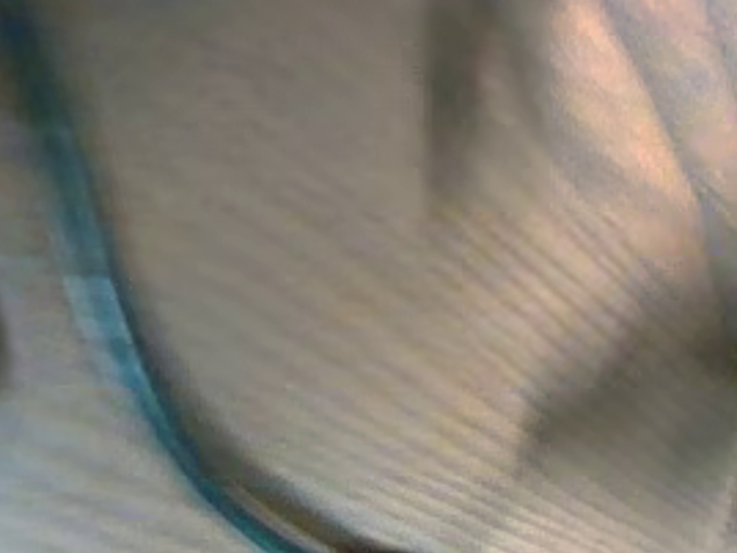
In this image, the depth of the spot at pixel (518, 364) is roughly 16.7 centimetres.
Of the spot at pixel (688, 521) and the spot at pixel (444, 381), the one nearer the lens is the spot at pixel (444, 381).
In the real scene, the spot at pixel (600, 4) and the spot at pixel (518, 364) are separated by 6.3 centimetres, point to point.
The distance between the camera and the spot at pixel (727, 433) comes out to 22.6 centimetres.
